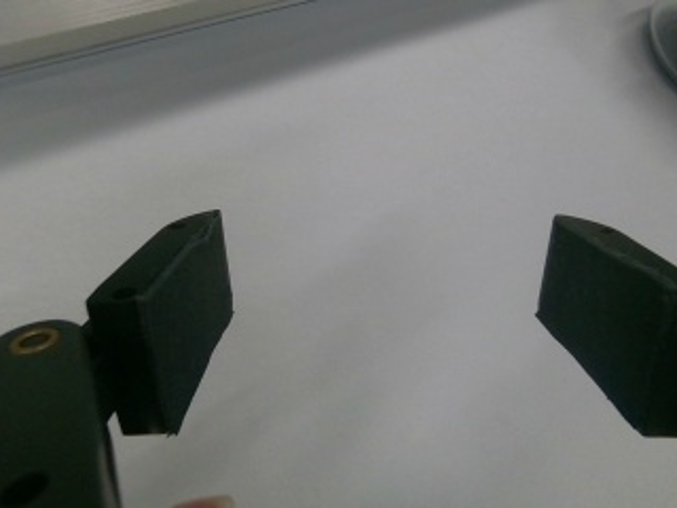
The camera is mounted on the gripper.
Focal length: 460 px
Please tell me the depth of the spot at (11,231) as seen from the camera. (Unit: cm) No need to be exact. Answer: around 16 cm
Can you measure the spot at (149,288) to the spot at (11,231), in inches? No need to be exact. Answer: around 5 in
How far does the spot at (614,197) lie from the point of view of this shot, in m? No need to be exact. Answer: around 0.23 m
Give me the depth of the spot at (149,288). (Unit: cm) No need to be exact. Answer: around 7 cm
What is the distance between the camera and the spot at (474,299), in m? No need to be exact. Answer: around 0.18 m
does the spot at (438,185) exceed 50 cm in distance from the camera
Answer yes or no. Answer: no
